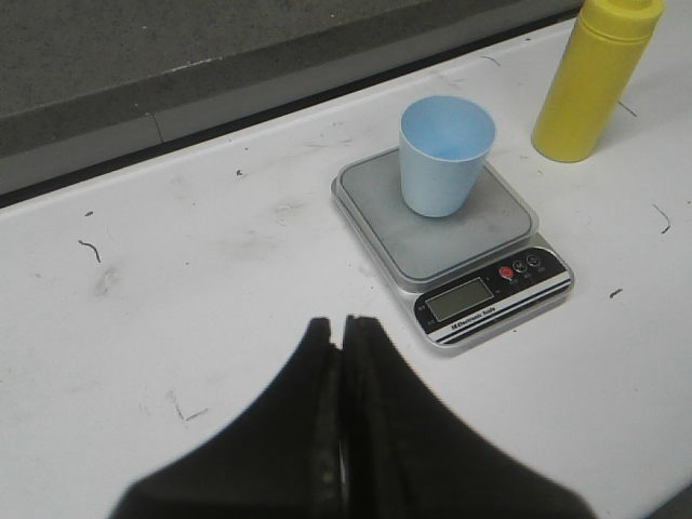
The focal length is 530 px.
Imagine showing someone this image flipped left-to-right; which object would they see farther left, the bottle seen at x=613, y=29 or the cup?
the bottle
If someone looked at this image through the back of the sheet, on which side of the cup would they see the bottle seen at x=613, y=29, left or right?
left
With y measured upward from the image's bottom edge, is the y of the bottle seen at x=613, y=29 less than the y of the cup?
no
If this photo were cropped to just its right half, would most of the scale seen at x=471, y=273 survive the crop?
yes
